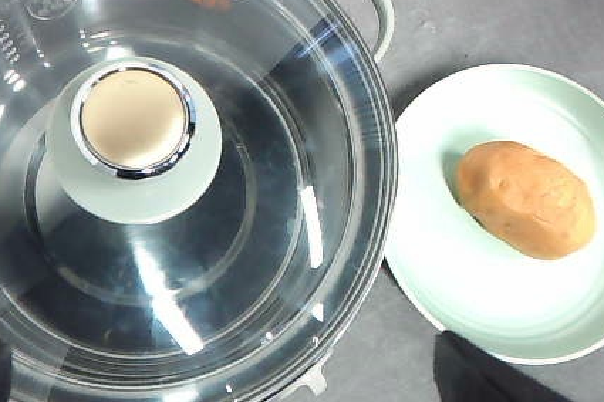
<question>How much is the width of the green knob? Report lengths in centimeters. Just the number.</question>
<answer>7.0</answer>
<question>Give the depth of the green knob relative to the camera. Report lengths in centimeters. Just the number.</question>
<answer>23.7</answer>
